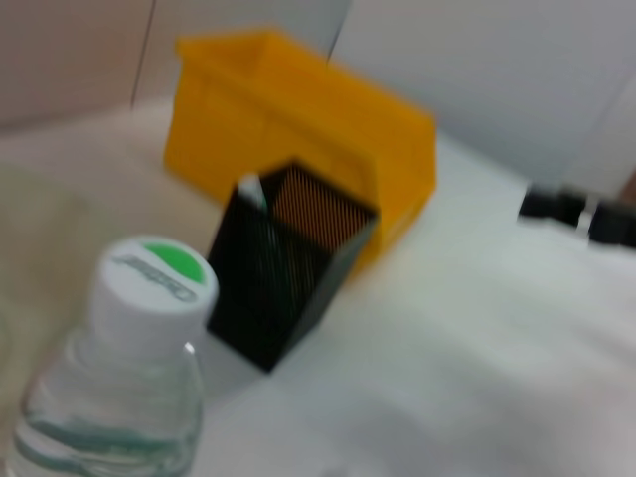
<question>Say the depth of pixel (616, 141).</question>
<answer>2544 mm, roughly.</answer>
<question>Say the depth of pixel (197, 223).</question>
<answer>506 mm, roughly.</answer>
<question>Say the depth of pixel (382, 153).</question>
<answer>560 mm, roughly.</answer>
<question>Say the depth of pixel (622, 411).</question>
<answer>516 mm, roughly.</answer>
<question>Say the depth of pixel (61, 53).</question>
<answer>495 mm, roughly.</answer>
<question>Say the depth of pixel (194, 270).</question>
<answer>176 mm, roughly.</answer>
